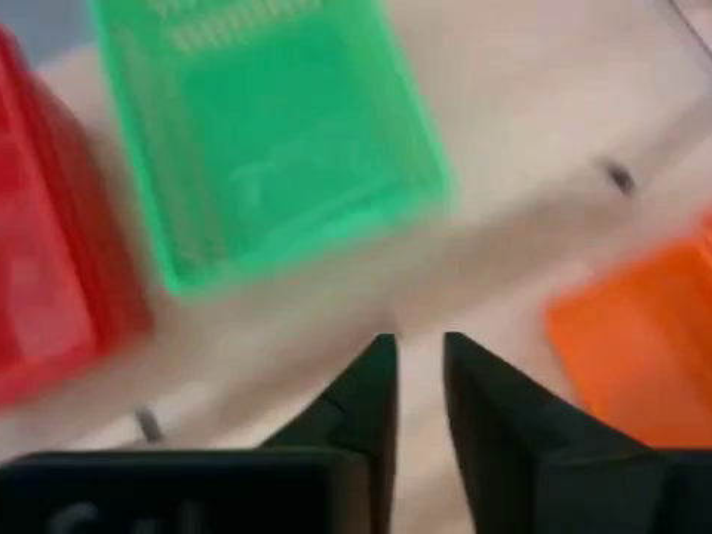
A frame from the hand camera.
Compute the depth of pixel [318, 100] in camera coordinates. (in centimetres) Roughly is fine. About 41 centimetres
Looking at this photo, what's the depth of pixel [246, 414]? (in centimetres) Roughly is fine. About 39 centimetres
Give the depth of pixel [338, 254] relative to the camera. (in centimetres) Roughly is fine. About 40 centimetres
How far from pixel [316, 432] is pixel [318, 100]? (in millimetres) About 389 millimetres
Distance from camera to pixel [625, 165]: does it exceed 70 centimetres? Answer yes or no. No
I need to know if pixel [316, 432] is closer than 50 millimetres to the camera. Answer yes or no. No
